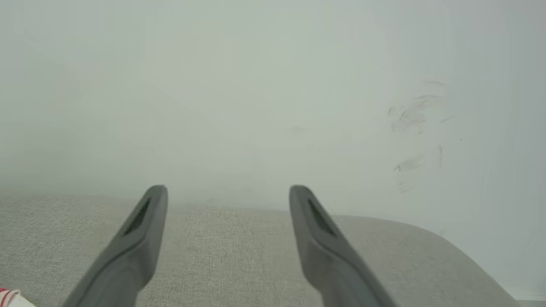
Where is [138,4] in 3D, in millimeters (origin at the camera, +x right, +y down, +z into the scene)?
(-204, -228, 451)

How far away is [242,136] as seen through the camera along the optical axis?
0.54 metres

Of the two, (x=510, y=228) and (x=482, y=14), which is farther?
(x=510, y=228)

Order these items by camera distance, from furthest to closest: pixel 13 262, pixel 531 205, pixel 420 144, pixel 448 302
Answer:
1. pixel 531 205
2. pixel 420 144
3. pixel 448 302
4. pixel 13 262

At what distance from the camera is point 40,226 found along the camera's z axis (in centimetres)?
28.1

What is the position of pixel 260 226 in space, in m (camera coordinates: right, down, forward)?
(-0.016, 0.087, 0.364)

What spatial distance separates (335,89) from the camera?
0.53 meters

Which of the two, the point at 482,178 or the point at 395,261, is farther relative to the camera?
the point at 482,178

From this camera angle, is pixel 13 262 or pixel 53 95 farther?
pixel 53 95

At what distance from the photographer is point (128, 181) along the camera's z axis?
0.54m

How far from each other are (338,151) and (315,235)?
0.50 meters

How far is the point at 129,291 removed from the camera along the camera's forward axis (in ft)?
0.22

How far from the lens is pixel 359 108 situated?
0.55 meters

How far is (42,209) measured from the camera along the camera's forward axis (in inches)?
12.37

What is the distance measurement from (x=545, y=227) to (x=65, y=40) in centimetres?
97.6

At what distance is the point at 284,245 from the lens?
33.1cm

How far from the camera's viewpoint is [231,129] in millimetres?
534

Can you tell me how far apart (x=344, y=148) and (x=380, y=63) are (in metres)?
0.15

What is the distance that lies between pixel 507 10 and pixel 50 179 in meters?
0.82

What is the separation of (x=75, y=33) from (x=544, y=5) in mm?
729

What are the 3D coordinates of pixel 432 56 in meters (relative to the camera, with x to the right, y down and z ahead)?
(0.249, -0.153, 0.534)

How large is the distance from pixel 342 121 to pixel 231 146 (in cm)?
19.6

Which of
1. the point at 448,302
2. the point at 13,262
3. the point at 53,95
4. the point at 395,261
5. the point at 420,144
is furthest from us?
the point at 420,144
